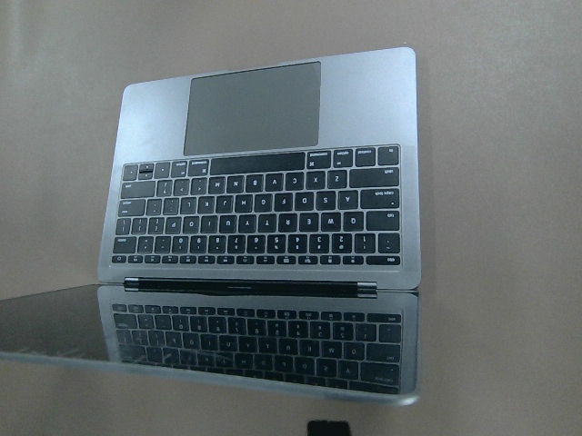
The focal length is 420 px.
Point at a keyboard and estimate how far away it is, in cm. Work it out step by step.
Position in the image: (320, 206)
Edge pixels: (253, 154), (257, 263)
Size in the image = sqrt((257 - 253)^2 + (263 - 154)^2) = 109 px
Actual size: about 10.1 cm
Depth = focal length * actual size / size in the image = 420 * 10.1 / 109 = 38.9 cm
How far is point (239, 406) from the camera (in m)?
0.351
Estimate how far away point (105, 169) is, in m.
0.450
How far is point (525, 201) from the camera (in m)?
0.321
